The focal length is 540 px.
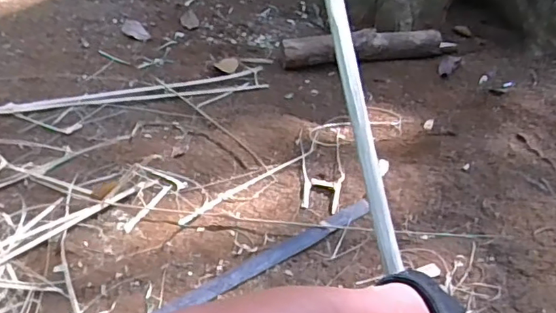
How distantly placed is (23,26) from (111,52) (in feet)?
0.884

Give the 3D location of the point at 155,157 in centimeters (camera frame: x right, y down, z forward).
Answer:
(-23.1, 0.2, 101.5)

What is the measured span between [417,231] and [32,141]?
30.49 inches

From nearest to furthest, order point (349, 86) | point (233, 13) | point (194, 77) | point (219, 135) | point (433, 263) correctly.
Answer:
1. point (349, 86)
2. point (433, 263)
3. point (219, 135)
4. point (194, 77)
5. point (233, 13)

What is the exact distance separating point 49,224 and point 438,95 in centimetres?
90.9

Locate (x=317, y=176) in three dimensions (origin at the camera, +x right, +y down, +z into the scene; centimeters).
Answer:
(7.8, 3.9, 105.2)

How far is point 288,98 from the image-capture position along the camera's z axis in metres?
1.277

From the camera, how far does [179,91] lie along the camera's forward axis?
1.264 meters

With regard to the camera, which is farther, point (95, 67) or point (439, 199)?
point (95, 67)

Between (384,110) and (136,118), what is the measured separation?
56.6cm

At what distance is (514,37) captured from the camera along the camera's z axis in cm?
152.6

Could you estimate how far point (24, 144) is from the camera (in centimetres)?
108.8

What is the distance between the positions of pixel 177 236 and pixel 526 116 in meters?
0.839

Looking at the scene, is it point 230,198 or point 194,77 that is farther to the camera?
point 194,77

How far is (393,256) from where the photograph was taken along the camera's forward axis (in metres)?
0.489

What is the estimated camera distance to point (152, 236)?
0.917 metres

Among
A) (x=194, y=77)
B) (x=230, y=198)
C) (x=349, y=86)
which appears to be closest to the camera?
(x=349, y=86)

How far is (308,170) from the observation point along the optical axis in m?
1.067

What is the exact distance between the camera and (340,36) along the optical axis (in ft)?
1.755

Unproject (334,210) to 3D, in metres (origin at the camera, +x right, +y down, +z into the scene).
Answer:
(0.102, 0.099, 0.982)

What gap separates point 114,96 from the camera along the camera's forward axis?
1225 millimetres

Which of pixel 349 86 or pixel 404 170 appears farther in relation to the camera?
pixel 404 170
